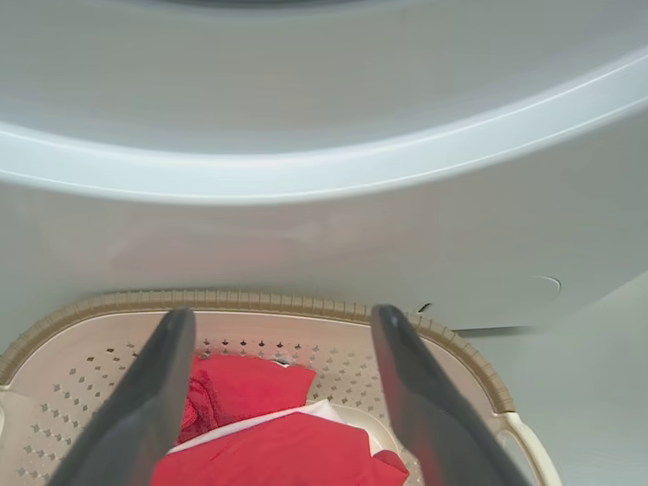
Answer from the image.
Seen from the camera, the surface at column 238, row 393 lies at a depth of 23.7 cm.
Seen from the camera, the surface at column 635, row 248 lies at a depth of 25.2 cm.
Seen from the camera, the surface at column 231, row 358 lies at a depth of 24.8 cm.
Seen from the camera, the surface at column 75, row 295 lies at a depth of 22.8 cm.
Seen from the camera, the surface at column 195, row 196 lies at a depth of 17.0 cm.
